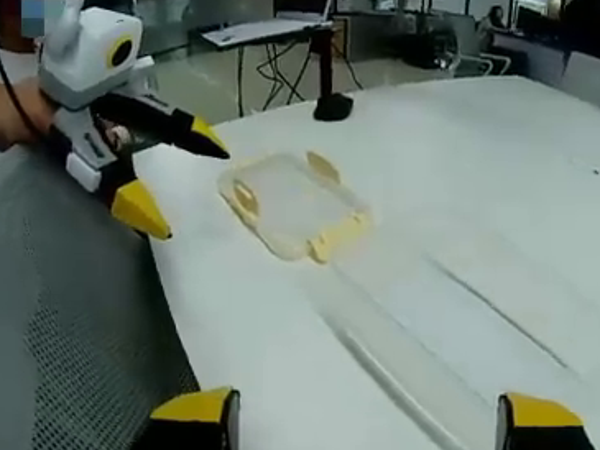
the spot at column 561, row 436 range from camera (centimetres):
5.6
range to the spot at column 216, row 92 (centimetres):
281.4
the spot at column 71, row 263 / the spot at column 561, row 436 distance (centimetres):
30.7
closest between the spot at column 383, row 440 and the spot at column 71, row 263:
spot at column 383, row 440
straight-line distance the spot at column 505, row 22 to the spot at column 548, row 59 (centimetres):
92.7
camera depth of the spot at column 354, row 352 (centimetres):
22.3
